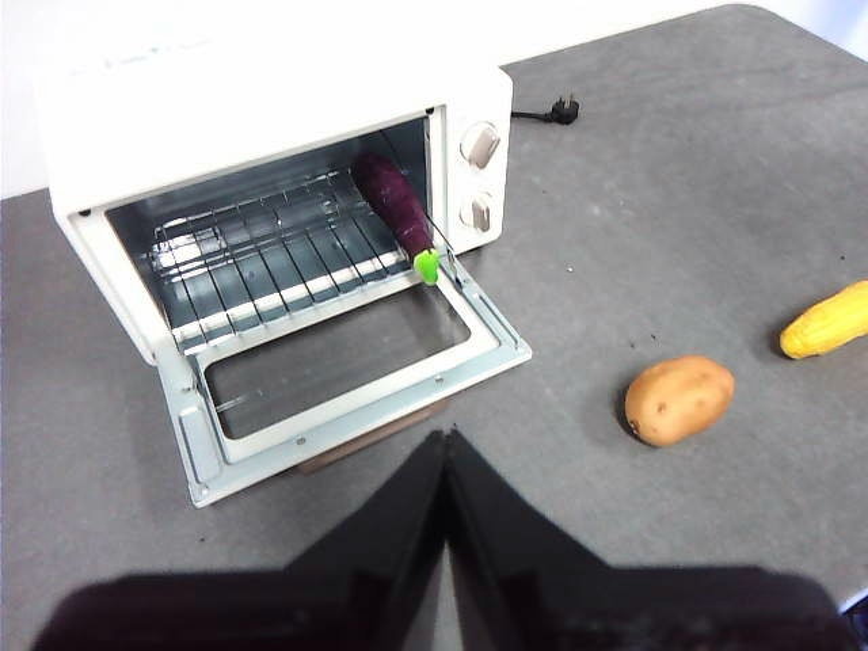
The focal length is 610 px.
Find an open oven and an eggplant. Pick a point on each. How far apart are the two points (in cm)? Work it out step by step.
Open oven: pixel (270, 82), depth: about 51.0 cm
Eggplant: pixel (395, 204), depth: about 55.0 cm
Offset in the image plane: about 13.5 cm
Depth offset = 55.0 - 51.0 = 4.0 cm
Distance = sqrt(offset in the image plane^2 + depth offset^2) = sqrt(13.5^2 + 4.0^2) = 14.1 cm
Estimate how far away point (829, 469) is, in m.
0.506
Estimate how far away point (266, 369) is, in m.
0.578
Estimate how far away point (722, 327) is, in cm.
60.2
